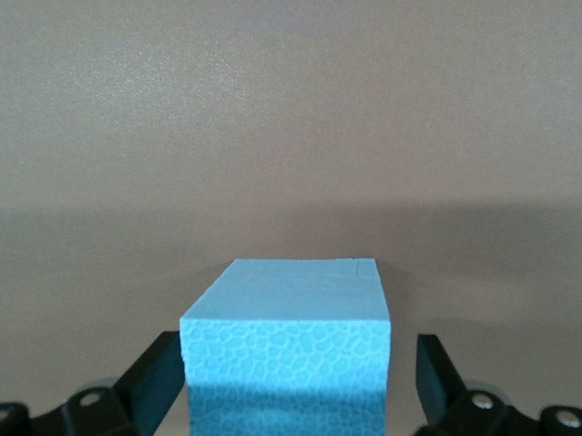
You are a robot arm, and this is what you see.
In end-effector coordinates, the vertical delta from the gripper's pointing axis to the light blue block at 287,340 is 2.5 cm up.
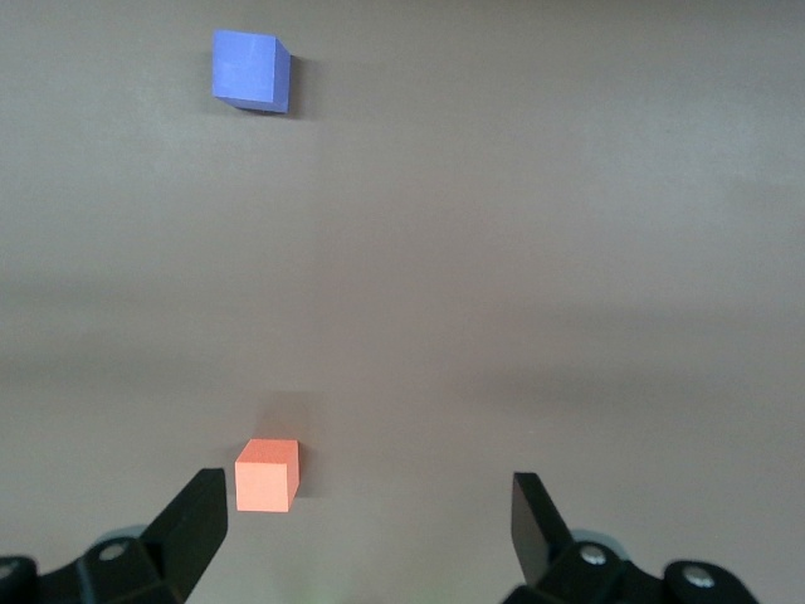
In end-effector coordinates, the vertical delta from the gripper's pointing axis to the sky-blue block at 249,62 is 25.4 cm up.
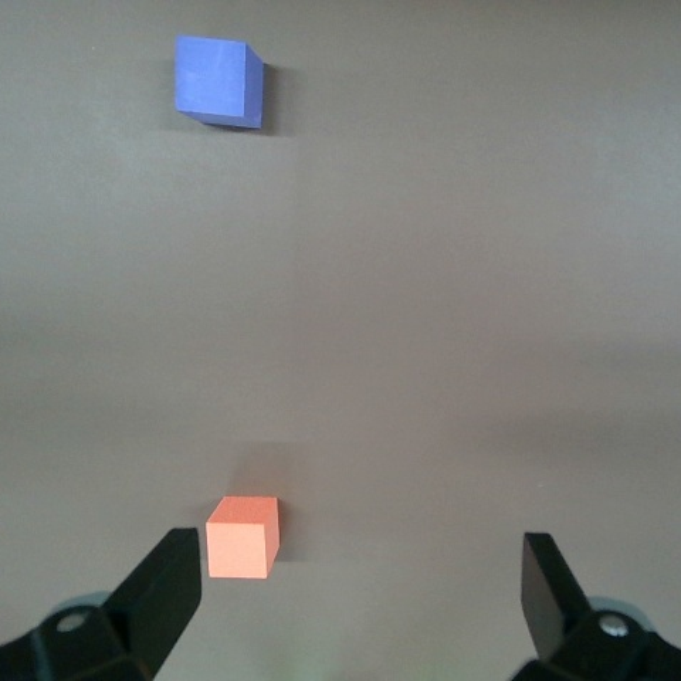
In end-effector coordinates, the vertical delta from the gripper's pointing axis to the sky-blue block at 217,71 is 25.3 cm up.
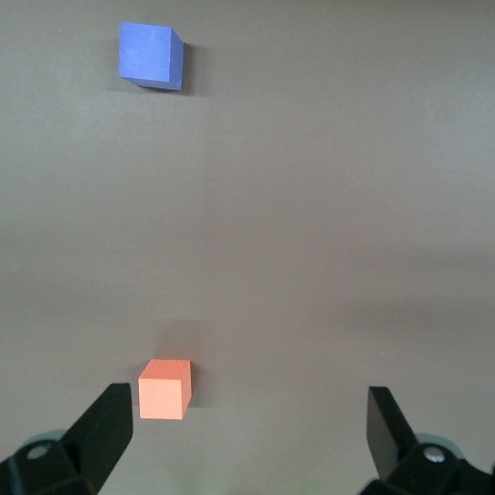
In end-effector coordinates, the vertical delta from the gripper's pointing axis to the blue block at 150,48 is 25.4 cm up.
